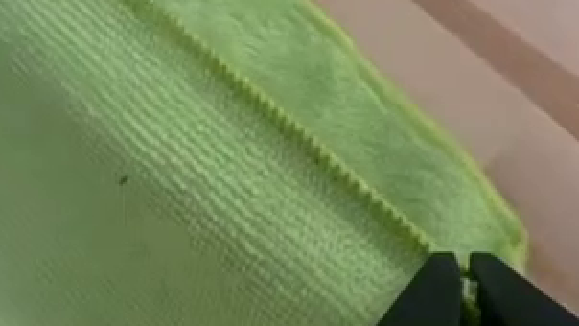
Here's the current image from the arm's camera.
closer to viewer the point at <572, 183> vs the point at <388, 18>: The point at <572, 183>
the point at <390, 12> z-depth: 19.8 cm
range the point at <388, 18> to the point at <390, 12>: 0.2 cm
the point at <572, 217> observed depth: 16.4 cm
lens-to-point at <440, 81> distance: 18.6 cm
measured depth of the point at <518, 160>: 17.3 cm
